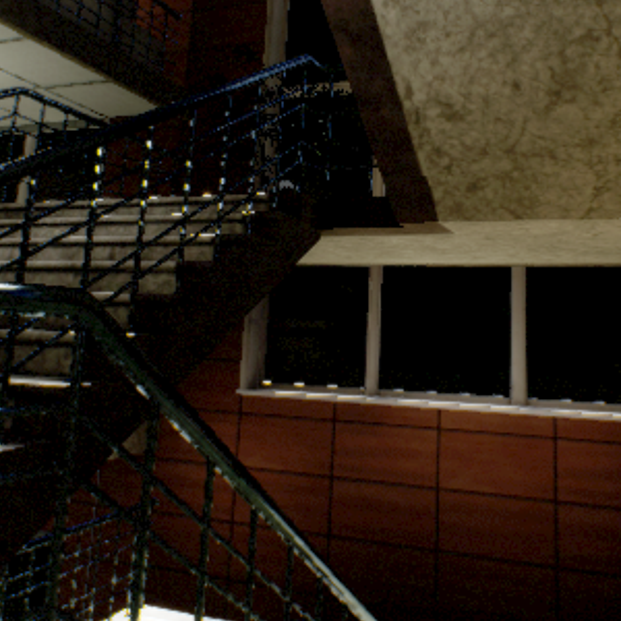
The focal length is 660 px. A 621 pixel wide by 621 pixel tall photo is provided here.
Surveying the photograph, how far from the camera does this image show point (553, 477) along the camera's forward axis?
18.5 feet

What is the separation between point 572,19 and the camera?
8.11 feet

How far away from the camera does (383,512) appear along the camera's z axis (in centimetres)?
623

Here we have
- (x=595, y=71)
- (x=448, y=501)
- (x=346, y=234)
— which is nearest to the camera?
(x=595, y=71)

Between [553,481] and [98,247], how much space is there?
4.07 meters

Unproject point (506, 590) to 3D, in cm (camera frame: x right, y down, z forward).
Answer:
(165, 226, 577)

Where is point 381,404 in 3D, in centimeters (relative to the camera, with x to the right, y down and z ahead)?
(69, 82, 628)

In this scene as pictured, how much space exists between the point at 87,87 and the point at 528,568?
6.10 metres

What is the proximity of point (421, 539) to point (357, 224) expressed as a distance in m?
3.26

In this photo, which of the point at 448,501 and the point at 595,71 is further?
the point at 448,501

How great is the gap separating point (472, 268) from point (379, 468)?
2.01m

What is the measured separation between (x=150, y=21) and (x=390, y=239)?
4.97 m

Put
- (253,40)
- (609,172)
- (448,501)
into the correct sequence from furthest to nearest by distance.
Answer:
1. (253,40)
2. (448,501)
3. (609,172)

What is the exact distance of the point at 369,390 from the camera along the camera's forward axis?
6.46 metres

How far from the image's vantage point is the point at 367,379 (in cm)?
647

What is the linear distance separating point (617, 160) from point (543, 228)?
795 millimetres

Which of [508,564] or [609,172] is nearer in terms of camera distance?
[609,172]

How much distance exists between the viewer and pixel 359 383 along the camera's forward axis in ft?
21.5

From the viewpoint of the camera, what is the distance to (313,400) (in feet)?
21.5

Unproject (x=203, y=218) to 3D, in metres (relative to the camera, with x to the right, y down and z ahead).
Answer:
(-0.61, -0.57, 3.96)

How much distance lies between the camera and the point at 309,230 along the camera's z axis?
415 cm

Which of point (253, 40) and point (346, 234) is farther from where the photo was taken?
point (253, 40)

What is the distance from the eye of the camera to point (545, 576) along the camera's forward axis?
18.5ft
